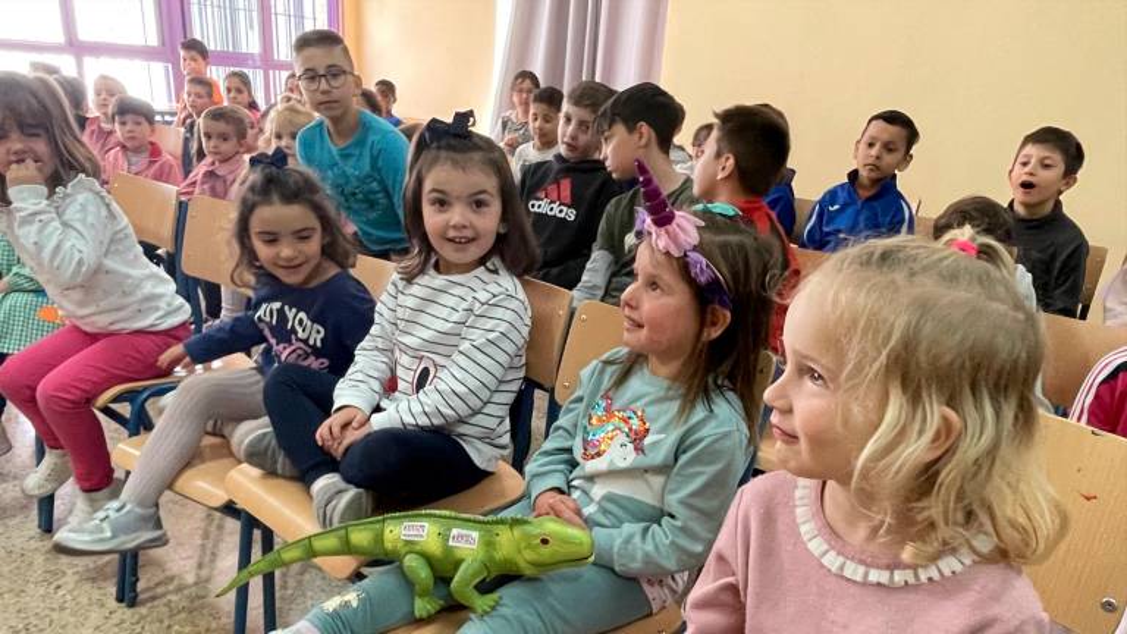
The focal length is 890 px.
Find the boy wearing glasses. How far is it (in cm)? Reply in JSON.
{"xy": [352, 144], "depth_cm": 193.2}
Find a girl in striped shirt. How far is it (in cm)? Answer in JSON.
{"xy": [423, 345], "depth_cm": 138.4}
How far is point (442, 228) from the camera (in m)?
1.364
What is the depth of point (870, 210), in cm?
247.3
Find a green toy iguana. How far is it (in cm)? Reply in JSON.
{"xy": [443, 552], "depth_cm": 105.2}
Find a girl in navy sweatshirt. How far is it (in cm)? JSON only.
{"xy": [275, 320], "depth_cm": 149.7}
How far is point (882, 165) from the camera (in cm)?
247.2
